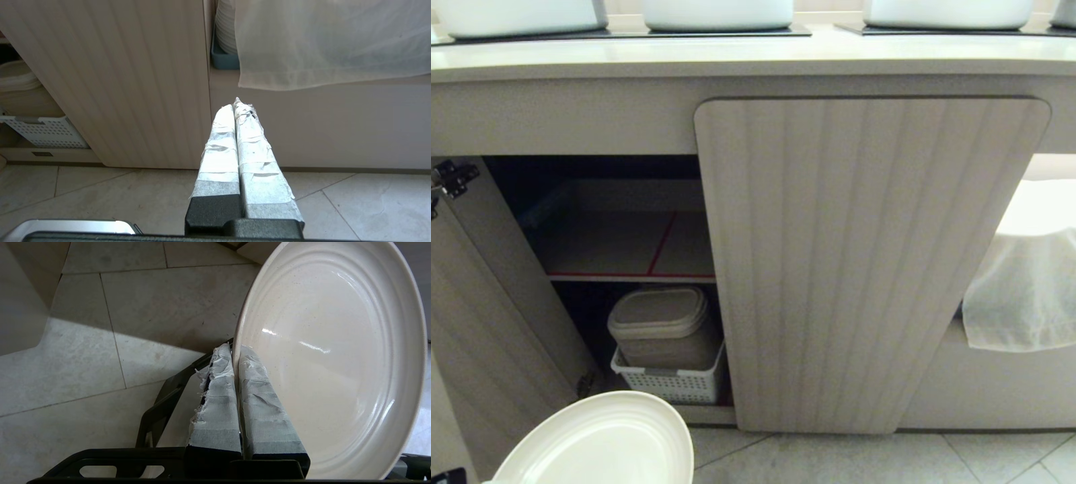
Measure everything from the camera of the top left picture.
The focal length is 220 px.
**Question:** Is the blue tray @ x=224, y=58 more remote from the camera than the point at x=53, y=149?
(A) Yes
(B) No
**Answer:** B

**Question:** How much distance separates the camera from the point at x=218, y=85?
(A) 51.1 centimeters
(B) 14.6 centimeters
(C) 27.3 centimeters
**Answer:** A

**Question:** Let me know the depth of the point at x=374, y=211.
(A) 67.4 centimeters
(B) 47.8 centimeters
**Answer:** A

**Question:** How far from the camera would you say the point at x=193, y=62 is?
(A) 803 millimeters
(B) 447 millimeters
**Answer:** B

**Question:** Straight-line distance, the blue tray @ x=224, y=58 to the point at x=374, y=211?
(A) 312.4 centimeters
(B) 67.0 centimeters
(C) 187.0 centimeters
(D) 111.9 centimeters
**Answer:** B

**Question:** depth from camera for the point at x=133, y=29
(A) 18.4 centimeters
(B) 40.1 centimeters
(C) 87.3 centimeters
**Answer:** B

